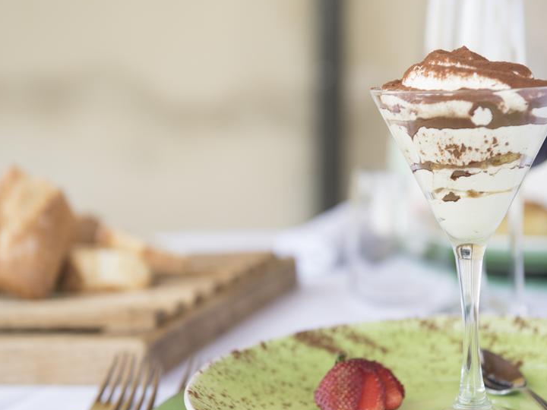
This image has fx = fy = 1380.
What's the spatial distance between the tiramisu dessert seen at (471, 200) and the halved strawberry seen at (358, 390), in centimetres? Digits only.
9.4
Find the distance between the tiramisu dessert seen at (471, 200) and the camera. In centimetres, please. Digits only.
59.0
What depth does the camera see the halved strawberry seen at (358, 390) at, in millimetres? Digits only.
584
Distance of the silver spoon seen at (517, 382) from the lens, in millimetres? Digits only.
634
